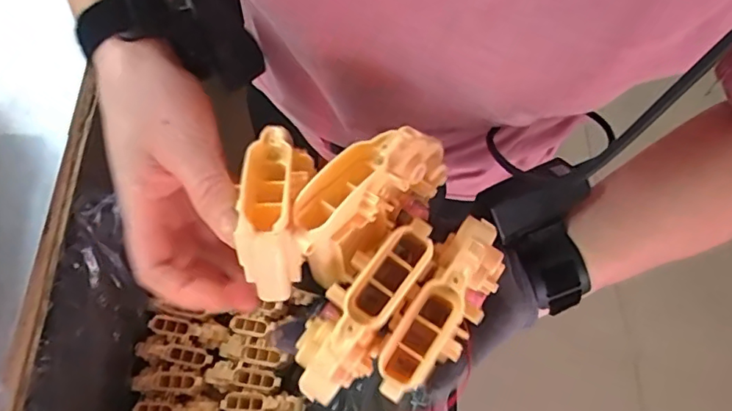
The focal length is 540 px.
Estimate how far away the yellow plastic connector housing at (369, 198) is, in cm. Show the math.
Edges: (439, 141), (311, 272)
True span ≈ 9.4 cm
Apparent span = sqrt((439 - 311)^2 + (272 - 141)^2) = 183 px
Distance from the camera = focal length * true span / apparent span = 540 * 9.4 / 183 = 27.7 cm
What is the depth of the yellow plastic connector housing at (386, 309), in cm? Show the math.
Edges: (422, 222), (324, 404)
True span ≈ 10.3 cm
Apparent span = sqrt((422 - 324)^2 + (404 - 222)^2) = 207 px
Distance from the camera = focal length * true span / apparent span = 540 * 10.3 / 207 = 26.9 cm
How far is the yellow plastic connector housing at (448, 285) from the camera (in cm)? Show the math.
Edges: (492, 226), (393, 401)
True span ≈ 10.1 cm
Apparent span = sqrt((492 - 393)^2 + (401 - 226)^2) = 201 px
Distance from the camera = focal length * true span / apparent span = 540 * 10.1 / 201 = 27.1 cm
